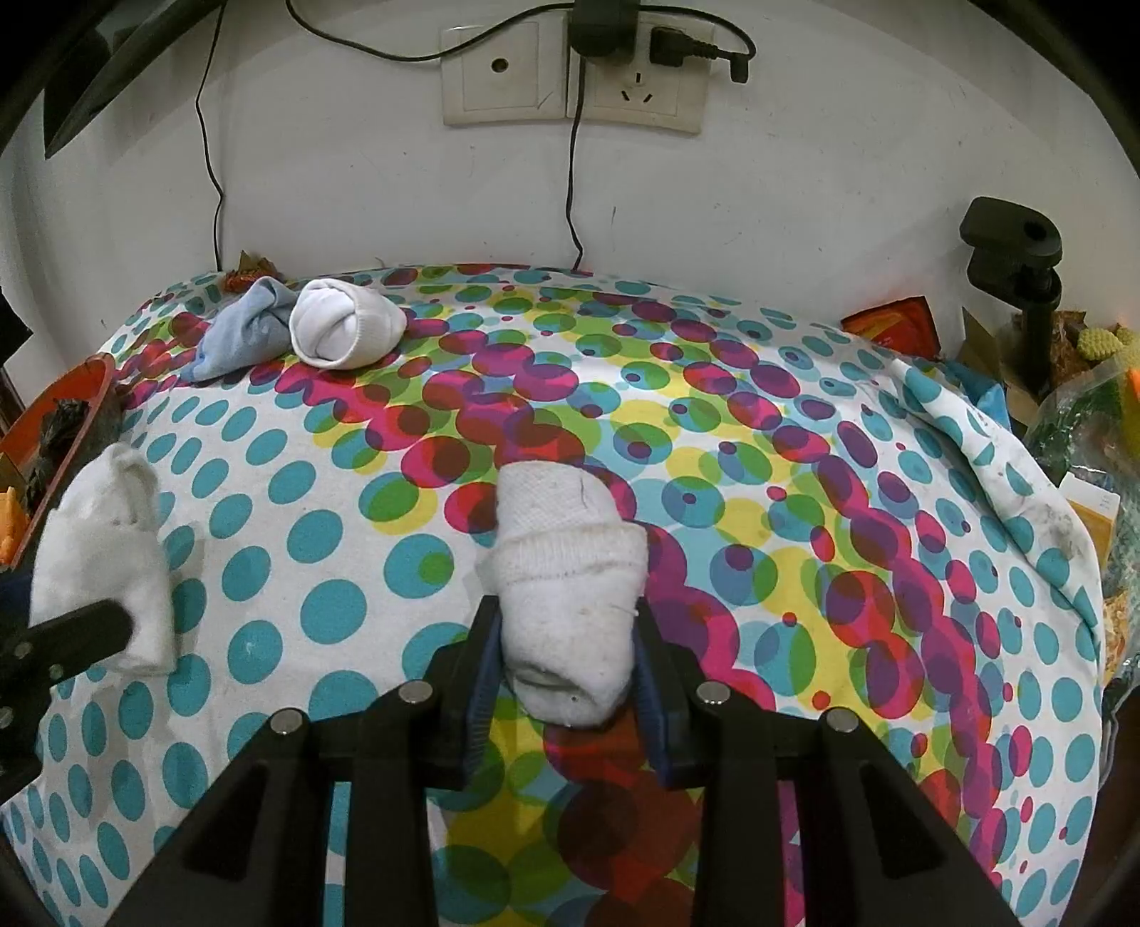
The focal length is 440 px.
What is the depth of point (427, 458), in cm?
17.2
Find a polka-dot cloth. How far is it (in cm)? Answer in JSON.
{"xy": [853, 539], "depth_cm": 14.8}
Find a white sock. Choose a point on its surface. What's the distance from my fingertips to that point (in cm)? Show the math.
Where the fingertips would meet: at (565, 612), depth ≈ 12.9 cm
White sock: at (568, 565), depth ≈ 10.8 cm
Ahead = object depth − fingertip depth = 10.8 − 12.9 = -2.1 cm
Right of the fingertips ≈ 0.1 cm
Down from the fingertips ≈ -1.8 cm
Distance = √(ahead² + right² + down²) = √((-2.1)² + 0.1² + (-1.8)²) = 2.8 cm
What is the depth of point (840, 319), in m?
0.266
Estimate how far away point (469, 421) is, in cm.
18.6
